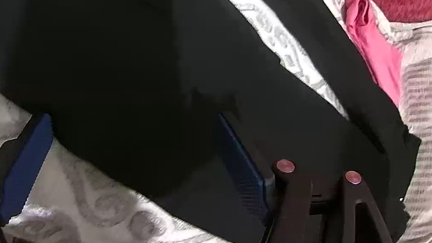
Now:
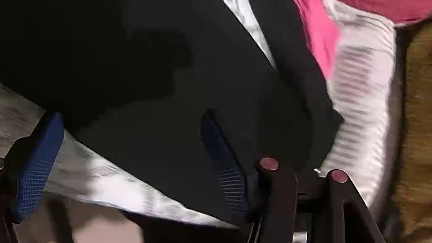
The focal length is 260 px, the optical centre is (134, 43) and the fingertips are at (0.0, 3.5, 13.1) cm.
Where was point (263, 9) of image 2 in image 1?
[325, 61]
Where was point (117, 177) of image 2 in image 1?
out of view
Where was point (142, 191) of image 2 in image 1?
out of view
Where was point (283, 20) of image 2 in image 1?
[345, 65]
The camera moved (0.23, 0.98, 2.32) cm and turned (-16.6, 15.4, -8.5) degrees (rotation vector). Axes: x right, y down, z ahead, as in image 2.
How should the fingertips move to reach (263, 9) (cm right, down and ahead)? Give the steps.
Match in image 1: (325, 61)
Lens distortion: too large to triangulate
Depth by eye ≈ 27.2 cm
Right of the camera ≈ 14.9 cm
Down from the camera ≈ -4.0 cm
Offset = (right, down, depth) - fingertips = (14.9, -4.0, 27.2) - (0.0, 3.5, 13.1) = (14.9, -7.5, 14.1) cm
Between the fingers? no
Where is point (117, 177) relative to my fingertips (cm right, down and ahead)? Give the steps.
Match in image 1: out of view, so can't triangulate
Depth by eye ≈ 14.0 cm
Right of the camera ≈ -1.0 cm
Down from the camera ≈ 8.0 cm
Offset = (right, down, depth) - fingertips = (-1.0, 8.0, 14.0) - (0.0, 3.5, 13.1) = (-1.0, 4.5, 0.9) cm
Between the fingers? no
